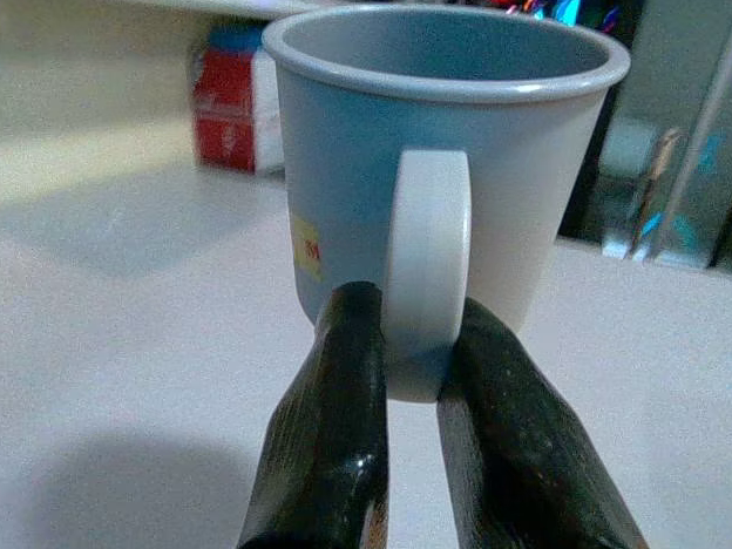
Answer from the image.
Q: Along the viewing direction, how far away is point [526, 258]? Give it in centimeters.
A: About 12.2 centimeters from the camera.
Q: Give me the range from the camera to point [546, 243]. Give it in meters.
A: About 0.126 meters from the camera.
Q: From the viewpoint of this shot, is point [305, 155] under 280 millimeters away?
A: yes
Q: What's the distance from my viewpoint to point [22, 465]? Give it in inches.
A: That's 10.9 inches.
